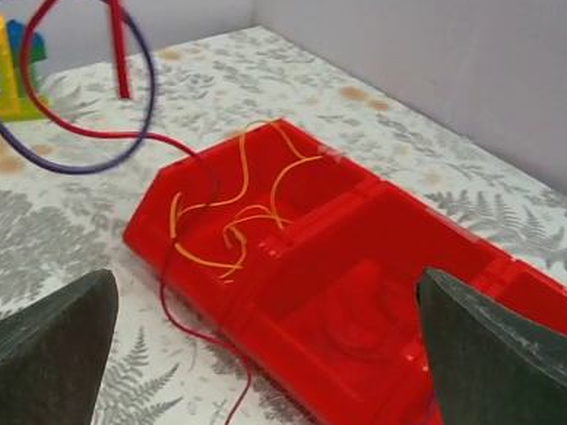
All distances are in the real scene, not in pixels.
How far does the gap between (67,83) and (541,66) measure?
0.545 m

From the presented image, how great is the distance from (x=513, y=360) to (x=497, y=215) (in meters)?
0.539

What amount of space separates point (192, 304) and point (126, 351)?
0.057 meters

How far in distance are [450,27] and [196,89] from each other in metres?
0.316

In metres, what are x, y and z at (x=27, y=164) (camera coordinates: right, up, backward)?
(-0.254, 0.048, -0.561)

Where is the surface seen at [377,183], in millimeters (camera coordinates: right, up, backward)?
(77, 24, -472)

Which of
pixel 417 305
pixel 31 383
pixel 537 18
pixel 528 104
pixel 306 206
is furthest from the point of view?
pixel 528 104

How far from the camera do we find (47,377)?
0.103 m

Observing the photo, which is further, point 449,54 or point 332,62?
point 332,62

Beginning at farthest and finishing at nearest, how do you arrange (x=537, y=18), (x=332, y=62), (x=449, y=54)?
(x=332, y=62)
(x=449, y=54)
(x=537, y=18)

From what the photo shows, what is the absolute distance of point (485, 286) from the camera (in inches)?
15.56

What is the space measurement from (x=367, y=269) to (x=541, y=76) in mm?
306

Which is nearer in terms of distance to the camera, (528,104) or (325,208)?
(325,208)

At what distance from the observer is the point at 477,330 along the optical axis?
0.108 metres

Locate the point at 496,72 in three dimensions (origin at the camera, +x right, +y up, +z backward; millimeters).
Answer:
(242, 160, -655)

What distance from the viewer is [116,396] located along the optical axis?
14.99 inches

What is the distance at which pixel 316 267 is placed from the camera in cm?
43.8

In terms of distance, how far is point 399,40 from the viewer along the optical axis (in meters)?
0.734

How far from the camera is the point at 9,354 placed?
8.9 centimetres

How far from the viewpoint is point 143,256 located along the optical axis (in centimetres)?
44.6

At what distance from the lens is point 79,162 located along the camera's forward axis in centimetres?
57.4

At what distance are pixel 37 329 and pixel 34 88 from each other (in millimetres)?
635

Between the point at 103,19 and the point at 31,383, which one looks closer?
the point at 31,383
